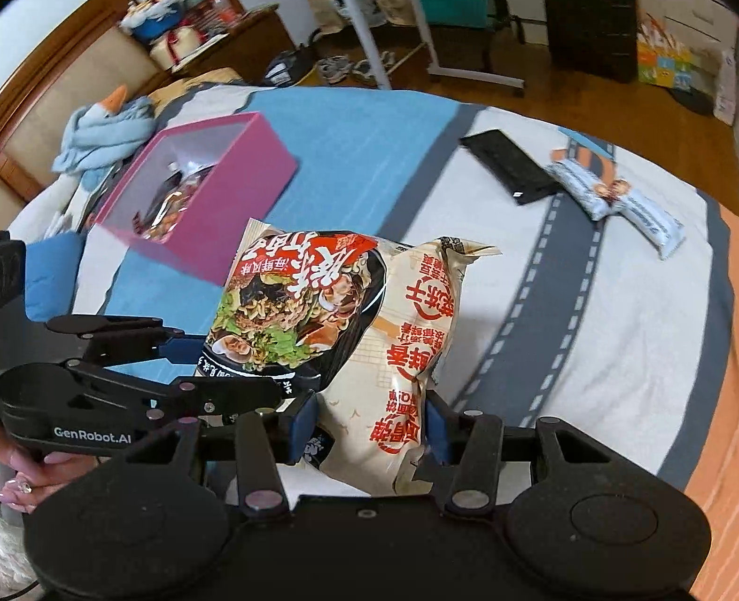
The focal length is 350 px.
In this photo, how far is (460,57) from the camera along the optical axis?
3.808ft

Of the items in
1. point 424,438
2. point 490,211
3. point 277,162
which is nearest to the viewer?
point 424,438

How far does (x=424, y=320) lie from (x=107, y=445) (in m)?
0.131

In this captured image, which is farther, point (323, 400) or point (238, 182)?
point (238, 182)

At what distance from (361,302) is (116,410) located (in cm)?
10.9

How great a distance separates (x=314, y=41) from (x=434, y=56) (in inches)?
33.96

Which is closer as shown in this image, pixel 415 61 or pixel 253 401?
pixel 253 401

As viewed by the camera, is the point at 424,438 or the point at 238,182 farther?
the point at 238,182

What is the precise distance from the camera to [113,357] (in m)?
0.166

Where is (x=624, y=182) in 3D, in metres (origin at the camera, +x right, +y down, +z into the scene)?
(0.253, -0.122, 0.265)

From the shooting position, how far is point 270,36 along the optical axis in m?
1.027

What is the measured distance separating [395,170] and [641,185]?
0.943 ft

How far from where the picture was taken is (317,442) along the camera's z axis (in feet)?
0.427

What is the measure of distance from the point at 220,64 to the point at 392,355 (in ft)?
4.292

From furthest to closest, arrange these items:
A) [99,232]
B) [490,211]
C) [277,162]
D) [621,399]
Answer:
[99,232] → [277,162] → [490,211] → [621,399]

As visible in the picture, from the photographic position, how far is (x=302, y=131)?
0.501 meters

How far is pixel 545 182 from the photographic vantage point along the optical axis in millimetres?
305

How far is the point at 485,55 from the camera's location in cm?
102.1

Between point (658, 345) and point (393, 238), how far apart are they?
0.883 ft

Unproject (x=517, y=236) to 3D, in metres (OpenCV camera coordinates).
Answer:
(0.136, -0.060, 0.300)

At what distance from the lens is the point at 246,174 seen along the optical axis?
38.7cm

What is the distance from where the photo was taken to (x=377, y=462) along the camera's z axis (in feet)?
0.391

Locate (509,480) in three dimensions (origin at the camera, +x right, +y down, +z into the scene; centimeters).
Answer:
(9.8, 12.3, 20.6)
